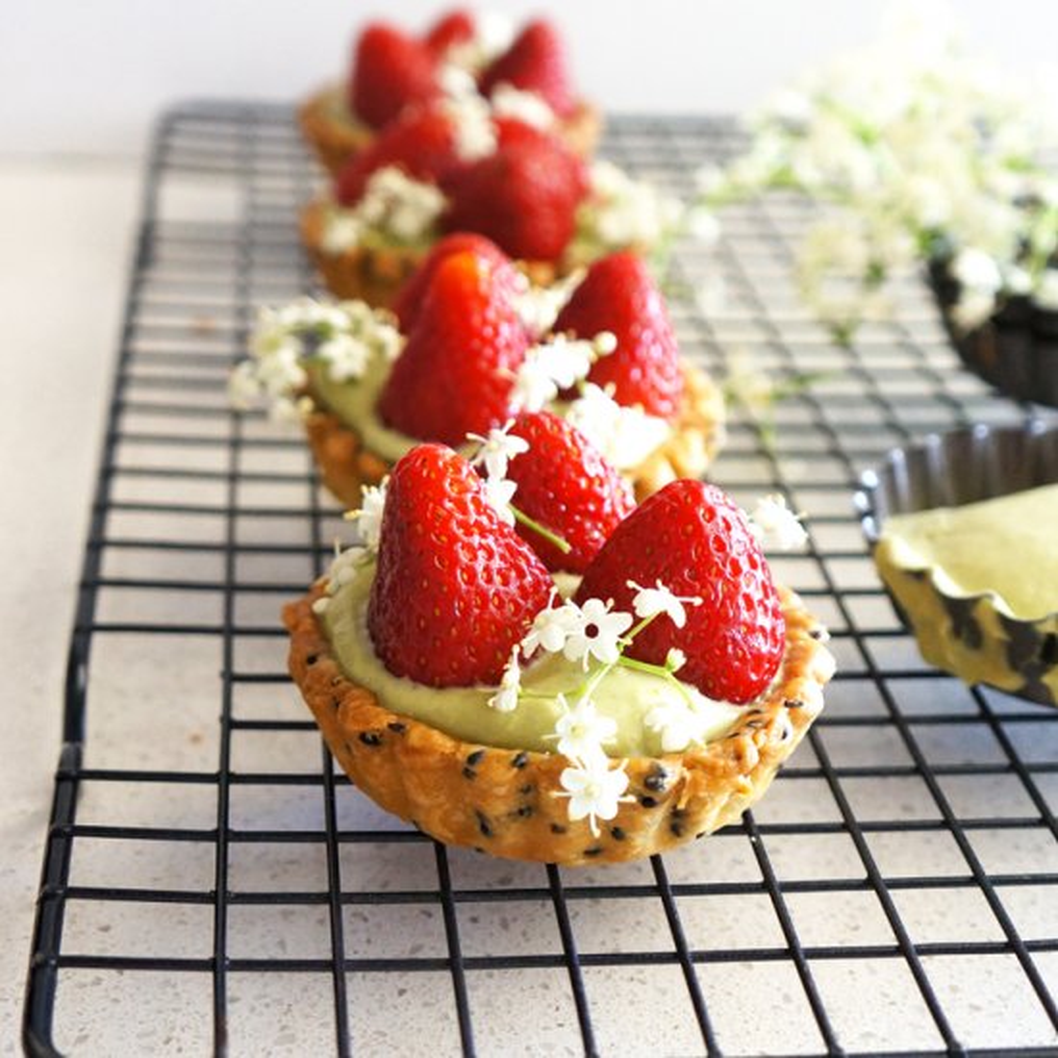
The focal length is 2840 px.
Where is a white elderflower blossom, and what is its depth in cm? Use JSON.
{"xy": [385, 212], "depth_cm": 61.1}
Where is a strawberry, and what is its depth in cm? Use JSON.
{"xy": [449, 576], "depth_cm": 41.7}
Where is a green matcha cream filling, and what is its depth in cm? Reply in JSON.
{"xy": [537, 680], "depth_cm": 42.0}
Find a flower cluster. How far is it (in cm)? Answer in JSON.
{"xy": [578, 706], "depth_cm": 40.8}
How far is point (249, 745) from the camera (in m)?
0.488
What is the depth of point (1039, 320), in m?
0.583
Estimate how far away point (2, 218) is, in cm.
73.3
